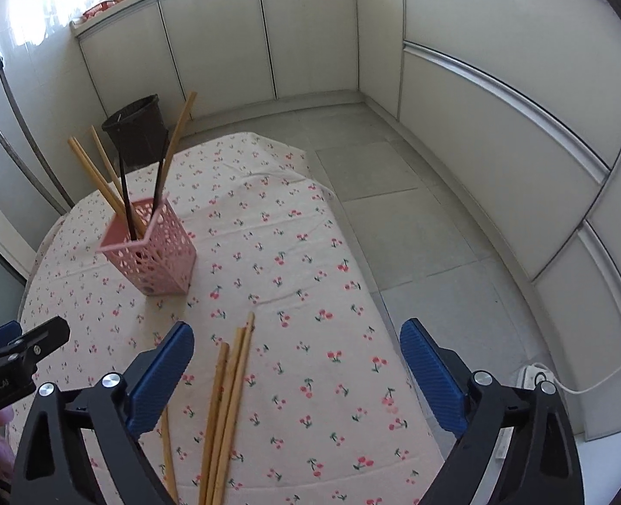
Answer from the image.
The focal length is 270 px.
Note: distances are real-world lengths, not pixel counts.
The distance separating the point at (204, 240) and the point at (271, 126) is roughly 36.0 inches.
The distance between the lens and the point at (425, 426) is 7.6 inches.
From the camera's viewpoint, the closer of the point at (408, 177) and the point at (271, 126) is the point at (408, 177).
Taking depth into account, the point at (198, 271) and the point at (408, 177) are 28.7 inches apart.
